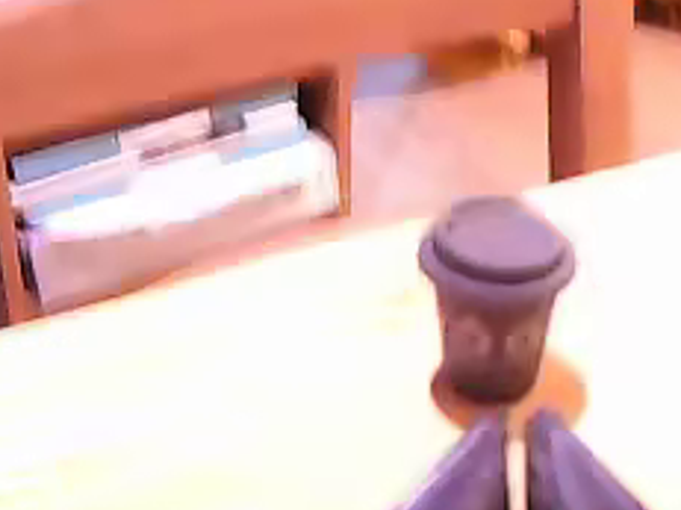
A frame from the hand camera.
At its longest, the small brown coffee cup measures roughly 4.7 centimeters.
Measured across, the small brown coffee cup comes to 2.8 centimeters.
